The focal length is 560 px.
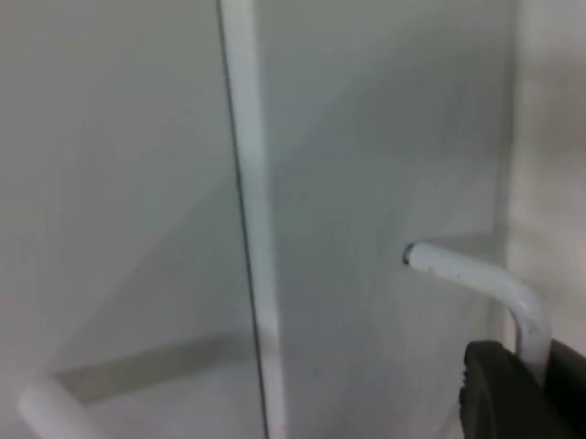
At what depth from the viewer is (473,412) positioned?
0.372ft

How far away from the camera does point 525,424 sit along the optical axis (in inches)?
3.35

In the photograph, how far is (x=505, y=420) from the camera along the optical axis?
0.285ft

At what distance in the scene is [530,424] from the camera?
8.5cm

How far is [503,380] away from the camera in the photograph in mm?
99

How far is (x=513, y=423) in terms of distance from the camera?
85mm

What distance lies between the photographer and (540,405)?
9.1 cm

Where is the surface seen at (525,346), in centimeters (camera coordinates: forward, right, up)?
(11.5, 4.6, -2.4)

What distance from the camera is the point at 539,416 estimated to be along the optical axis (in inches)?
3.43

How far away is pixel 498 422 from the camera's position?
3.42 inches
